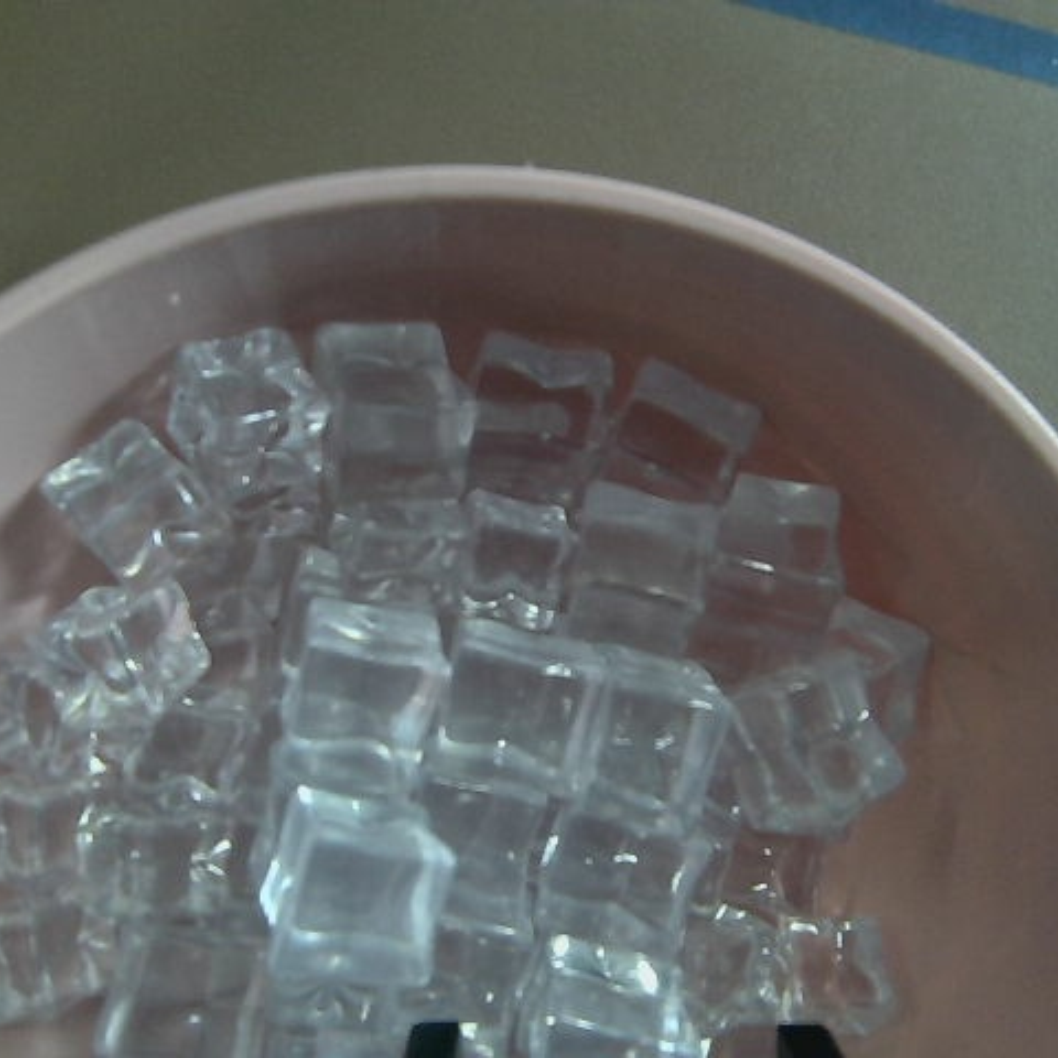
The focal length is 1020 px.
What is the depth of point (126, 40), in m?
0.199
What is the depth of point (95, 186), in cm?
20.3
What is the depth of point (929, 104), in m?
0.215
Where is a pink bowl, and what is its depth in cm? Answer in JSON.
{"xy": [1037, 869], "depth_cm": 16.5}
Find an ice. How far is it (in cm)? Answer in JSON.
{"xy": [128, 497], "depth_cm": 16.1}
